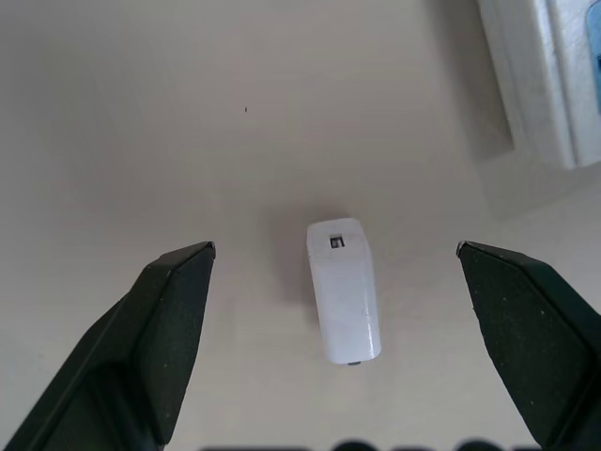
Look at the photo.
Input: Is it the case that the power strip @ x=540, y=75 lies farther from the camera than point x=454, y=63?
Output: no
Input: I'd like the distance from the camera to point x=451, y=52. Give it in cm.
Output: about 13.8 cm
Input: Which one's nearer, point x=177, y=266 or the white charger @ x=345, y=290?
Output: point x=177, y=266
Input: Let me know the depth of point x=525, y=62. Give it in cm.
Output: about 11.5 cm
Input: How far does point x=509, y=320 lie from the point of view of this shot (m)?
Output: about 0.079 m
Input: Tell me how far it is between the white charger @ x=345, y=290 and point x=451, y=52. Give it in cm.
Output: about 9.8 cm
